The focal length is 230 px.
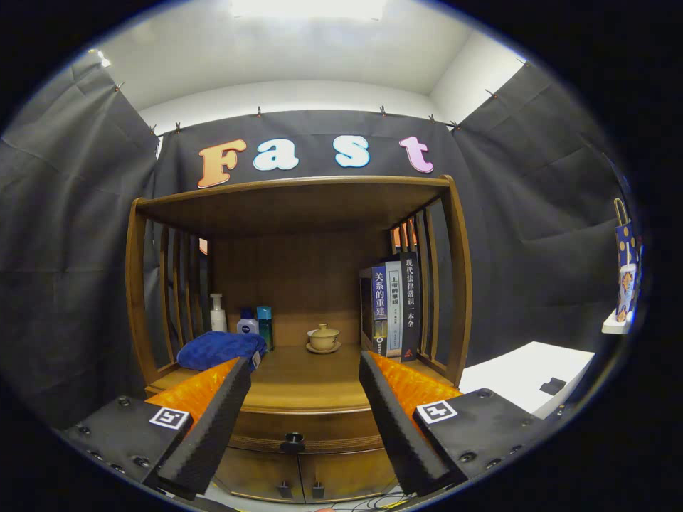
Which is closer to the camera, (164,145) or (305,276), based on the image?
(305,276)

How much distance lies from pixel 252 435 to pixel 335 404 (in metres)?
0.164

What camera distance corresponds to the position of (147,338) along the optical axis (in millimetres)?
291

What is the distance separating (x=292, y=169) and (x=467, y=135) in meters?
1.490

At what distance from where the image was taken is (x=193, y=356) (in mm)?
385

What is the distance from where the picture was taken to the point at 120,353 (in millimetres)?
540

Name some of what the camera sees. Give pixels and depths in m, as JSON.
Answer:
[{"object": "folded blue cloth", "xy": [220, 348], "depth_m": 0.432}, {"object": "closed drawer", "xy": [297, 429], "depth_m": 0.273}, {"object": "countertop", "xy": [297, 387], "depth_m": 0.374}, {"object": "lidded cup", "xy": [323, 338], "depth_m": 0.558}]

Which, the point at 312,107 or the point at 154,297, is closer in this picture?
the point at 154,297

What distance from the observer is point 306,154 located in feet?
4.054

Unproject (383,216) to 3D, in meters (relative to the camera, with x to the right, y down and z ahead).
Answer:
(0.105, -0.111, 0.565)

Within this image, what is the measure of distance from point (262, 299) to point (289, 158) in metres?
0.964

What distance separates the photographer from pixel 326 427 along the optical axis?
0.279 metres

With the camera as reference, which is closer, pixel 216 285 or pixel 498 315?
pixel 216 285

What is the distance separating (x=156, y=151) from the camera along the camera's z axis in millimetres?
1018

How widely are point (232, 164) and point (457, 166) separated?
1539mm

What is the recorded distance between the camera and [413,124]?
1503 mm

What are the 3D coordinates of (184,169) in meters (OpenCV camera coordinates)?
(-0.906, -0.617, 1.072)

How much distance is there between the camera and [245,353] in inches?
16.98
